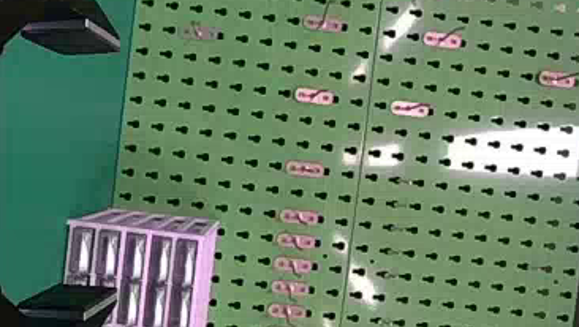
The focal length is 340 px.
Estimate the camera's range to point (529, 150). Point (529, 150) sits about 28.4 inches away.
How far is point (505, 54) from me, looking through this camera? About 28.2 inches from the camera.
Which is at less depth: point (347, 57) or point (21, 97)? Pretty sure it's point (21, 97).
